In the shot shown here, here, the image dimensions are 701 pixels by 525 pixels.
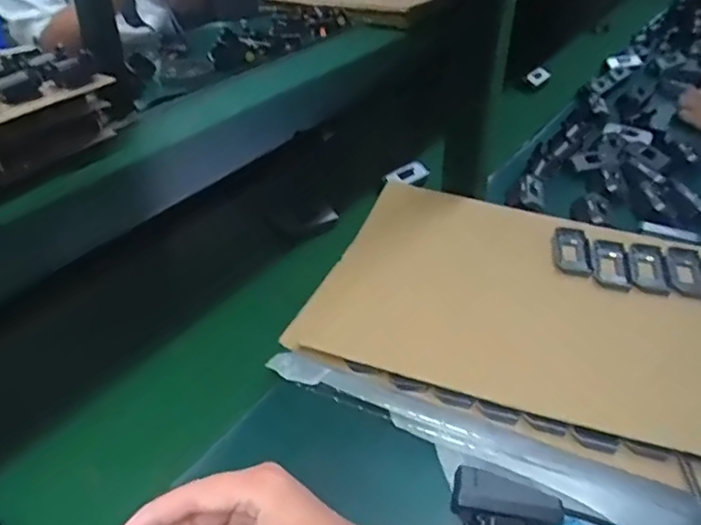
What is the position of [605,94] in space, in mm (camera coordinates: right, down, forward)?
(461, -303, 1077)

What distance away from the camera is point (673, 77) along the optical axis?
1.194 m

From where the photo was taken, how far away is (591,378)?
2.318ft

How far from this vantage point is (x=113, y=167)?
999 millimetres

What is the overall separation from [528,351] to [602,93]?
1.903 ft

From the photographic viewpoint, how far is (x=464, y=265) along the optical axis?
0.707 metres

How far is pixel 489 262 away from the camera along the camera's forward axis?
686mm

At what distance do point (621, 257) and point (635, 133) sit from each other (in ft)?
1.367

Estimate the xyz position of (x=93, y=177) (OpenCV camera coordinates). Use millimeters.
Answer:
(-427, -142, 989)

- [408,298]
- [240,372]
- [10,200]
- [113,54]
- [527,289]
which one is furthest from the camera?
[113,54]

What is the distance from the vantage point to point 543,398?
754 mm

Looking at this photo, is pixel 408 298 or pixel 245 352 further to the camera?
pixel 408 298

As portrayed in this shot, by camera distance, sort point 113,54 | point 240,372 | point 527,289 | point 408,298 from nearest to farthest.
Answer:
point 240,372, point 527,289, point 408,298, point 113,54

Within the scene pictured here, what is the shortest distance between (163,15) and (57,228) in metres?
0.727

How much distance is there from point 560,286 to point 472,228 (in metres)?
0.114

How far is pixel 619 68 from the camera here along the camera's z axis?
3.894 ft

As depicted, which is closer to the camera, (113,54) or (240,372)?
(240,372)

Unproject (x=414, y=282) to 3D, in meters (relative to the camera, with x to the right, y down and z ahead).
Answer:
(0.082, 0.026, 0.757)

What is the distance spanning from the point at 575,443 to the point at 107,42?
3.019 ft

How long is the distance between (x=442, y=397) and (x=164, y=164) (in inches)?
28.39

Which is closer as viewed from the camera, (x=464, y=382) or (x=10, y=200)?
(x=464, y=382)

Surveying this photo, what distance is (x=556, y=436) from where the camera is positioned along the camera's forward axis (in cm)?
48.1

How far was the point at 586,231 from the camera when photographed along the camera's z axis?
66.6 centimetres
